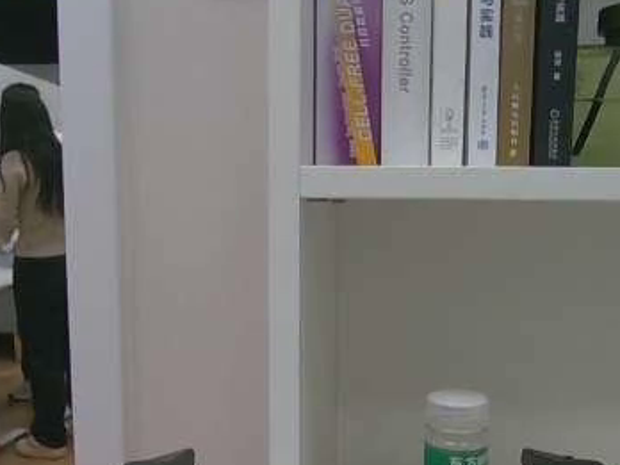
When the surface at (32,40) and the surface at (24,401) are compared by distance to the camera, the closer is the surface at (24,401).
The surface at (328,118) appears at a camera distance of four hundred sixty-three millimetres.
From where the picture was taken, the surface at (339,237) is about six hundred forty-six millimetres away.
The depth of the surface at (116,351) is six hundred eighty millimetres.
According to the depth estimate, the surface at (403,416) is six hundred forty-five millimetres from the camera.
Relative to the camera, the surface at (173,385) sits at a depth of six hundred eighty-six millimetres.
